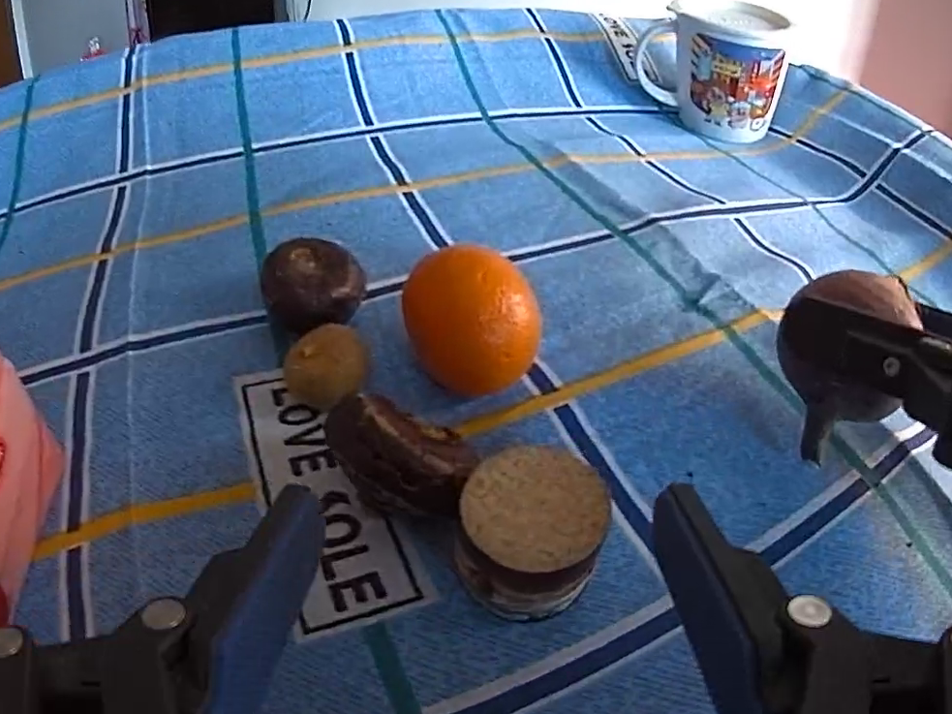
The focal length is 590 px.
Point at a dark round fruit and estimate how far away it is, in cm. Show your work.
Pixel: (312, 286)
Edge pixels: (264, 299), (361, 267)
Span in the image = √((361 - 264)² + (299 - 267)²) = 102 px
Physical span ≈ 3.7 cm
Distance = focal length × physical span / span in the image = 590 × 3.7 / 102 = 21.4 cm
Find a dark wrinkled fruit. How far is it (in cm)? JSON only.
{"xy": [399, 455], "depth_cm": 13.5}
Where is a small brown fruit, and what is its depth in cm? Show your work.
Pixel: (326, 365)
Edge pixels: (287, 390), (364, 344)
Span in the image = √((364 - 287)² + (390 - 344)²) = 90 px
Physical span ≈ 2.8 cm
Distance = focal length × physical span / span in the image = 590 × 2.8 / 90 = 18.4 cm
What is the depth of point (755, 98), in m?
0.374
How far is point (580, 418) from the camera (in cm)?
18.5
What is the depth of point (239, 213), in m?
0.271
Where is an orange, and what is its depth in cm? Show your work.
Pixel: (472, 317)
Edge pixels: (452, 245), (492, 394)
Span in the image = √((492 - 452)² + (394 - 245)²) = 154 px
Physical span ≈ 4.6 cm
Distance = focal length × physical span / span in the image = 590 × 4.6 / 154 = 17.6 cm
